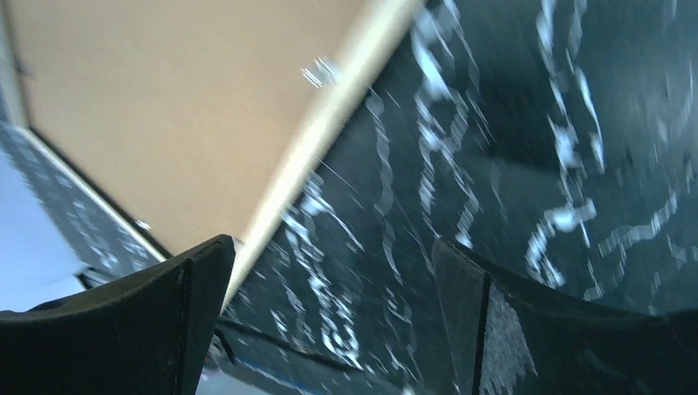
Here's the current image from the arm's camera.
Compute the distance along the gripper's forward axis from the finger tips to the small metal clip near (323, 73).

About 3.9 inches.

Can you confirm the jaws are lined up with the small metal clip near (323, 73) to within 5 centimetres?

Yes.

